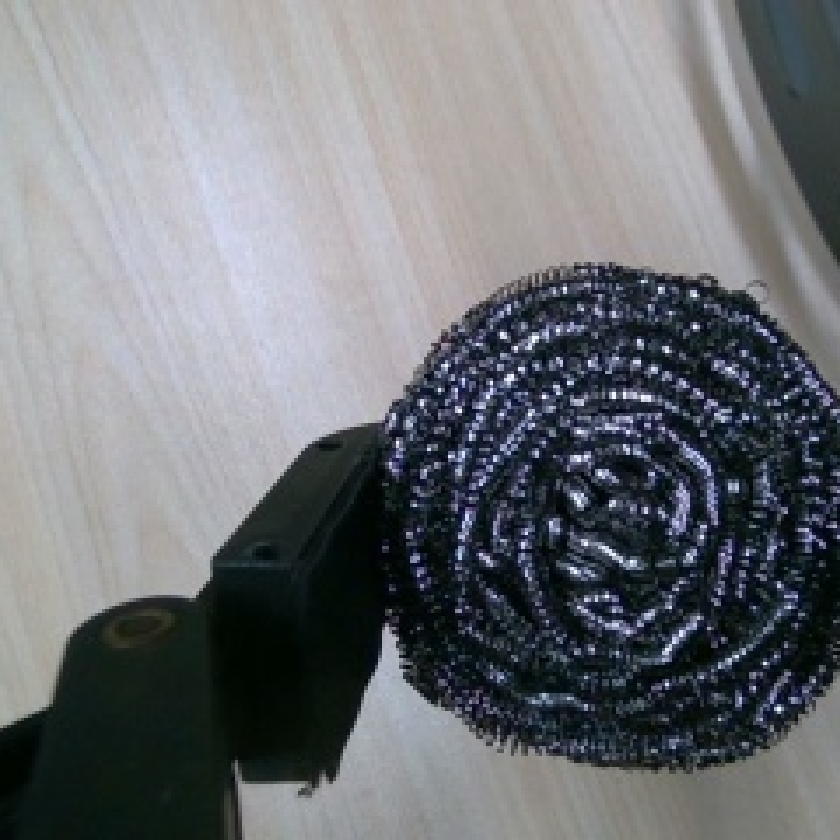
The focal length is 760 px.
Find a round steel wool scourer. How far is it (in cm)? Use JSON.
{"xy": [621, 428], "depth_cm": 7.1}
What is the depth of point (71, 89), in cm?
17.4
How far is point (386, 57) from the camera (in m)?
0.172
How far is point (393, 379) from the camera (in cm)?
17.3
